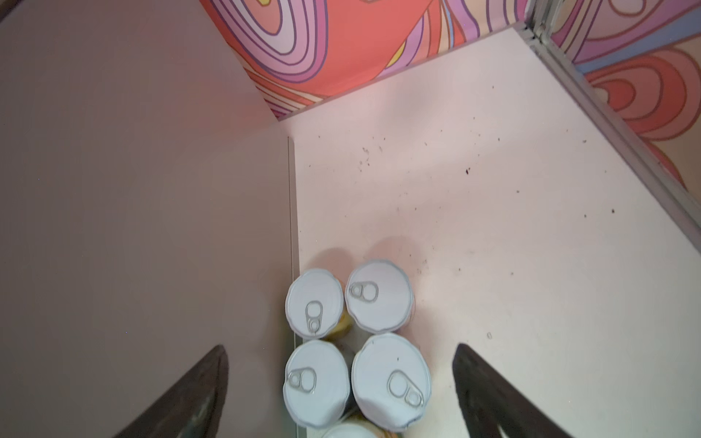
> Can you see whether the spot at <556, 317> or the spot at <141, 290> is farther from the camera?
the spot at <556, 317>
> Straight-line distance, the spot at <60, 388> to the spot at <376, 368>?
22.3 cm
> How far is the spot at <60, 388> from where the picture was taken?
12.0 cm
